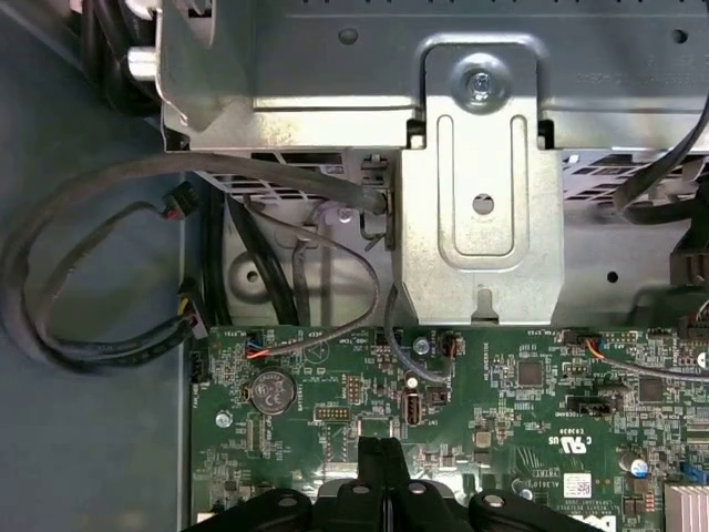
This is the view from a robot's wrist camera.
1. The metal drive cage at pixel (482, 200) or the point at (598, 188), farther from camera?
The point at (598, 188)
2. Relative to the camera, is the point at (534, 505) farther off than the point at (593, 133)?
No
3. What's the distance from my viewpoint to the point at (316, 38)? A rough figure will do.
13 cm
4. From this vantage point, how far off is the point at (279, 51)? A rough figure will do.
13 cm
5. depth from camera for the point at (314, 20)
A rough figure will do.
13 cm
